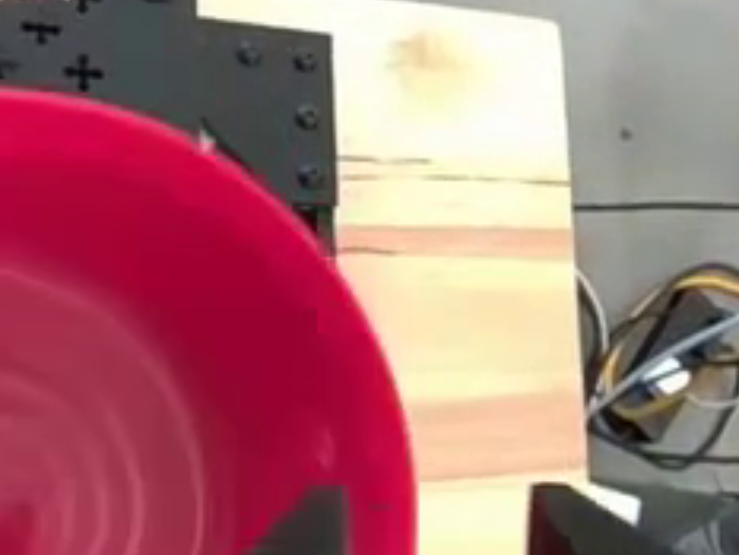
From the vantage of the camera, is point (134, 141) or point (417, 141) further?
point (417, 141)

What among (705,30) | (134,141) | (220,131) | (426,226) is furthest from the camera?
(705,30)

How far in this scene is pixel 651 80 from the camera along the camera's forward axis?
1545mm

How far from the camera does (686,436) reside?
58.87 inches

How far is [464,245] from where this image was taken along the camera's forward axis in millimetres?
395

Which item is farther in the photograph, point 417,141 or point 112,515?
point 417,141

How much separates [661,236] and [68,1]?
1.380 m

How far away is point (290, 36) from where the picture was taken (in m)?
0.356

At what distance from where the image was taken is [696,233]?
5.021ft

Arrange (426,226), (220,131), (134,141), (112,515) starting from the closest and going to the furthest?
(134,141)
(112,515)
(220,131)
(426,226)

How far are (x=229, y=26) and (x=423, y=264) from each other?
0.109m

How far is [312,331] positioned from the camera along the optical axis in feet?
0.571

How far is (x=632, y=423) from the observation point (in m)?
1.439

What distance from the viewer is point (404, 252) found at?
0.384m

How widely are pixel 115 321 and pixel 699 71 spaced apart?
1541 mm

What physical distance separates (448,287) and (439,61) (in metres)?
0.087

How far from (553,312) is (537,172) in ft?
0.183

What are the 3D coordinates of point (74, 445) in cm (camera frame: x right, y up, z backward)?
(-5.1, -2.9, -17.8)

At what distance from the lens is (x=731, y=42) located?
162.7 cm

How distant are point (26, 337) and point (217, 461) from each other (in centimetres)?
4.0

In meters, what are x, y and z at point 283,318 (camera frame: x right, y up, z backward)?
(-0.015, -0.007, -0.175)

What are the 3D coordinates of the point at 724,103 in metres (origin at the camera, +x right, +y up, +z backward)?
(0.540, 0.262, -1.598)

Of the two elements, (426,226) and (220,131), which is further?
(426,226)
